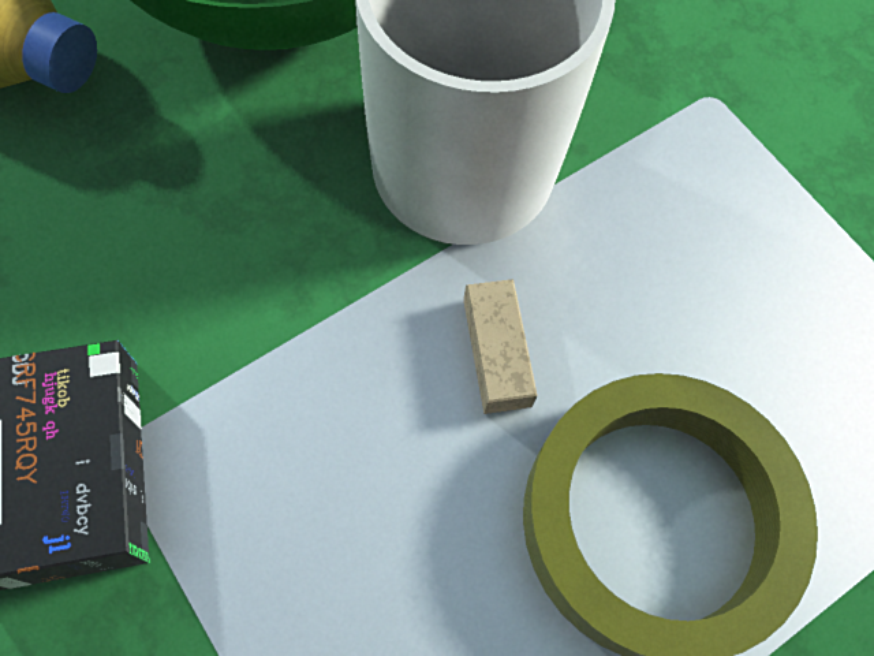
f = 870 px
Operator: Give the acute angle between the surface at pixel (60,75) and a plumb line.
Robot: approximately 0 degrees
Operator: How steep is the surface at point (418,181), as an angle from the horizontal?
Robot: approximately 88 degrees
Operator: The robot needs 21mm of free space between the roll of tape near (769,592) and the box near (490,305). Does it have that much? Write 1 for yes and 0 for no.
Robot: 0
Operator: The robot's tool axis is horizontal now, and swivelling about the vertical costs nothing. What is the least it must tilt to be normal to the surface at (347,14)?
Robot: approximately 14 degrees
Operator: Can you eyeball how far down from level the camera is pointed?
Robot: approximately 67 degrees
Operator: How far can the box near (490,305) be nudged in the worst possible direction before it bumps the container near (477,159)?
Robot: approximately 25mm
